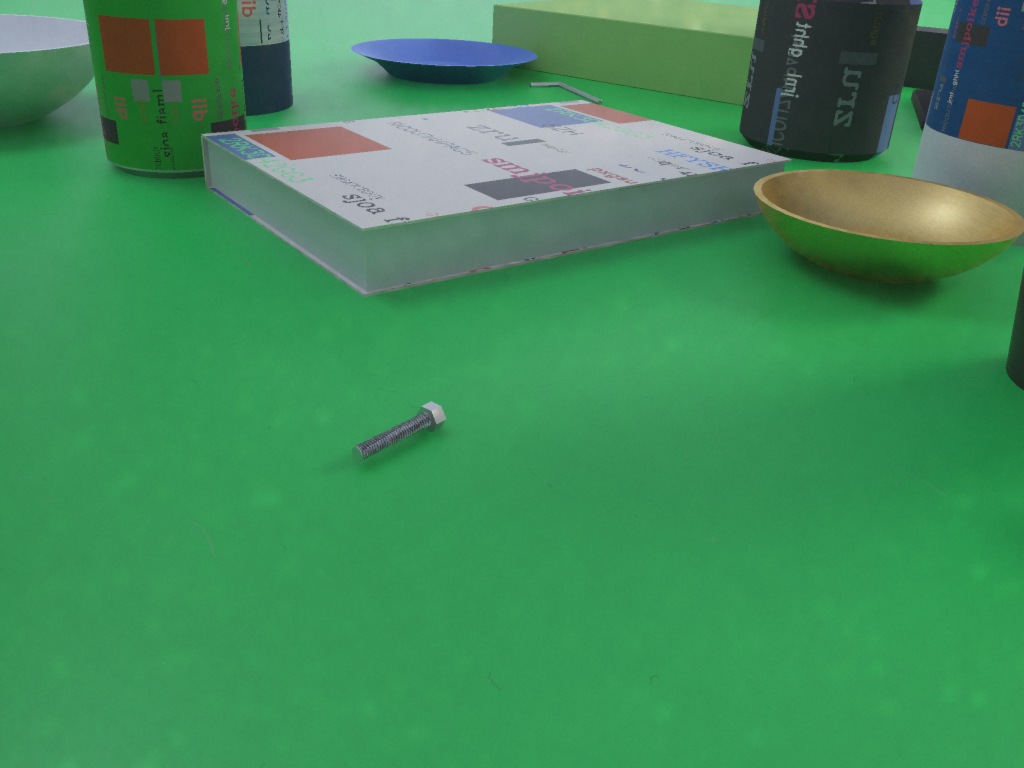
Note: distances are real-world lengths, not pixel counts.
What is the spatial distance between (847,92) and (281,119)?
1.069 feet

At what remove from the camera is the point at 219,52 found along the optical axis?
41.6 cm

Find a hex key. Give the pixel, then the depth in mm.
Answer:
(567, 88), 688 mm

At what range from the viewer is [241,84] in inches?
17.26

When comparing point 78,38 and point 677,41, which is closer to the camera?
point 78,38

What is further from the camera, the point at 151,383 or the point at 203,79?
the point at 203,79

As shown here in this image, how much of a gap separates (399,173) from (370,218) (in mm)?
60

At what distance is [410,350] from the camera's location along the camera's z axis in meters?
0.279

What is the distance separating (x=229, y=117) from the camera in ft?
1.416

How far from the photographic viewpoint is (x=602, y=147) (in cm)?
42.5

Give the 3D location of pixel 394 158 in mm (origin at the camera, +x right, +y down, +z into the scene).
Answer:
(-49, -95, 387)

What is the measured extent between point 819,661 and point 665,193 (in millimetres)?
251

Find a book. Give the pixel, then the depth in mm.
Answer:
(478,187), 354 mm

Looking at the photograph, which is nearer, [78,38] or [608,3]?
[78,38]

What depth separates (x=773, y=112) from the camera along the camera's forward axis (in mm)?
524

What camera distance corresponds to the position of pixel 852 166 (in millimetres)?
521

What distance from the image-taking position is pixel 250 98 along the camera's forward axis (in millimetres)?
554

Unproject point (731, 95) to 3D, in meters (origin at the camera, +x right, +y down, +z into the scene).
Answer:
(0.160, -0.211, 0.673)

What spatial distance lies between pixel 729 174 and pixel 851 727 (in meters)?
0.291
